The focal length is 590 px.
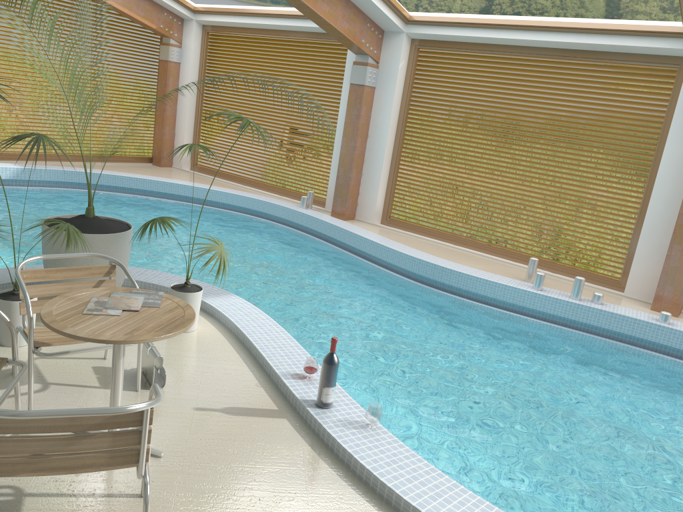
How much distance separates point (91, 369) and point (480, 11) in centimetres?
1482

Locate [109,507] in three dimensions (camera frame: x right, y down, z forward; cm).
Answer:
(-101, 109, 258)

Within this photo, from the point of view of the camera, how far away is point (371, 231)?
9.29m

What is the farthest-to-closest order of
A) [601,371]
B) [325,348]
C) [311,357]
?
[601,371]
[325,348]
[311,357]

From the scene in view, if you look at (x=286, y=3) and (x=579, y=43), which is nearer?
(x=579, y=43)

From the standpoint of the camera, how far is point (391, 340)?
18.6 ft

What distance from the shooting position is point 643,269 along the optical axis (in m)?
7.46

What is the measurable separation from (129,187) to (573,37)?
754cm

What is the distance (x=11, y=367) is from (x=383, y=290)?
174 inches

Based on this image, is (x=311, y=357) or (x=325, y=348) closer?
(x=311, y=357)

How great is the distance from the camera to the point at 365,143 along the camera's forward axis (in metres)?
9.73

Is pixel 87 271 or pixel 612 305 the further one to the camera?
pixel 612 305

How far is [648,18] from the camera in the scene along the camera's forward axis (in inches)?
577

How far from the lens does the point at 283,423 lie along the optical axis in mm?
3454

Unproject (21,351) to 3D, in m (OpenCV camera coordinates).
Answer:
(-2.07, 0.62, 3.82)

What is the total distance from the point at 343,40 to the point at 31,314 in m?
6.97

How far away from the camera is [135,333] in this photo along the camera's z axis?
2641 millimetres

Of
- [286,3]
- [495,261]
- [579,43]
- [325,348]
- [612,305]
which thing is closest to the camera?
[325,348]

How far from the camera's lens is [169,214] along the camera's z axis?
31.3 ft

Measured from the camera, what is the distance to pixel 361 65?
9.31m

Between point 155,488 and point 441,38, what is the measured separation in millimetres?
7926

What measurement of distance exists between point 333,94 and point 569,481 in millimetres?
8294

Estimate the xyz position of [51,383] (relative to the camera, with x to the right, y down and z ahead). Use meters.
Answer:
(-1.72, 0.75, 3.50)
